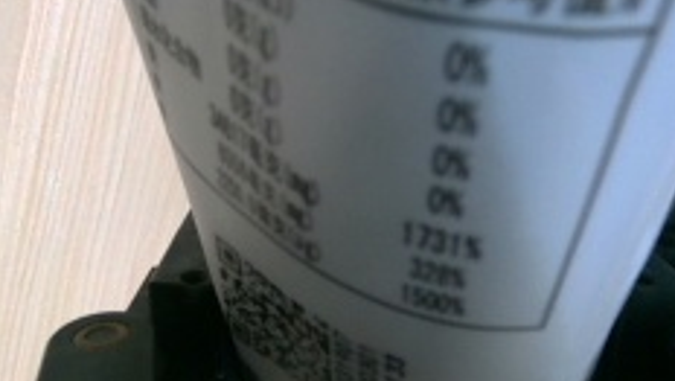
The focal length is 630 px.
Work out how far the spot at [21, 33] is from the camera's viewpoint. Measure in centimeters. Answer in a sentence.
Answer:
The camera is separated from the spot at [21, 33] by 21.6 cm.
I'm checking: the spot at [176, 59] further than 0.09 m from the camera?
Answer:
no
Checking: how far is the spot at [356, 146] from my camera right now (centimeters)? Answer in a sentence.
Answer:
From the lens, the spot at [356, 146] is about 4.8 cm away.
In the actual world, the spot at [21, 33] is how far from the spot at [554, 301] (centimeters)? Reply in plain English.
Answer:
Straight-line distance, the spot at [21, 33] to the spot at [554, 301]: 21.4 cm.
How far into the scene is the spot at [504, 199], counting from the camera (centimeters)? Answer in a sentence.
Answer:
From the viewpoint of this photo, the spot at [504, 199] is 4.8 cm away.
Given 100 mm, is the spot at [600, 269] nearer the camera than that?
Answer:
yes
